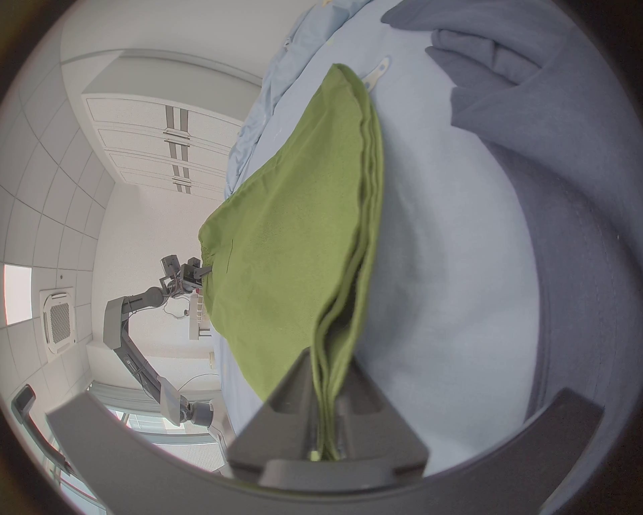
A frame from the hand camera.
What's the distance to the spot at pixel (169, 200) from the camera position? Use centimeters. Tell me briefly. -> I'd say 196.2cm.
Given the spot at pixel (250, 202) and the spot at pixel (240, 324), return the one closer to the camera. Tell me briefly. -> The closer one is the spot at pixel (240, 324).
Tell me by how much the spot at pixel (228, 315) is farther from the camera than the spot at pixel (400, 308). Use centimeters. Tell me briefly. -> The spot at pixel (228, 315) is farther by 13.2cm.
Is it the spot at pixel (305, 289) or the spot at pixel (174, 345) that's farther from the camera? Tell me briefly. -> The spot at pixel (174, 345) is the farther one.
